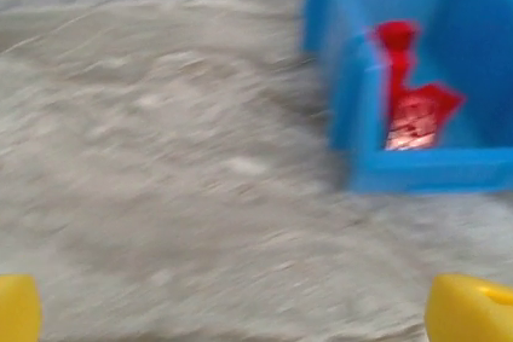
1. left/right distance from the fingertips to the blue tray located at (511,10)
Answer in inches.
right: 8.8 inches
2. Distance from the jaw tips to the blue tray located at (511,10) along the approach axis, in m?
about 0.310 metres
